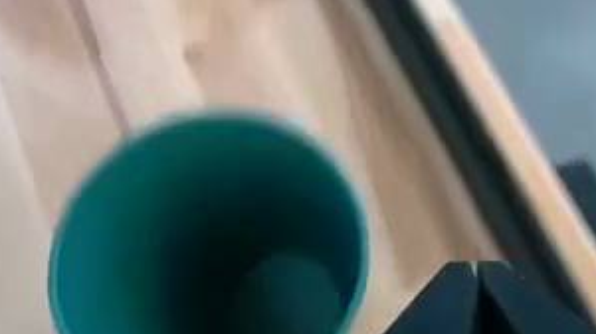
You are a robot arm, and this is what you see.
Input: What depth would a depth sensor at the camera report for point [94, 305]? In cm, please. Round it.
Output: 20 cm
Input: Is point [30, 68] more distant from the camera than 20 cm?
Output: yes
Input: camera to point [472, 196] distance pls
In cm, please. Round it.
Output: 30 cm
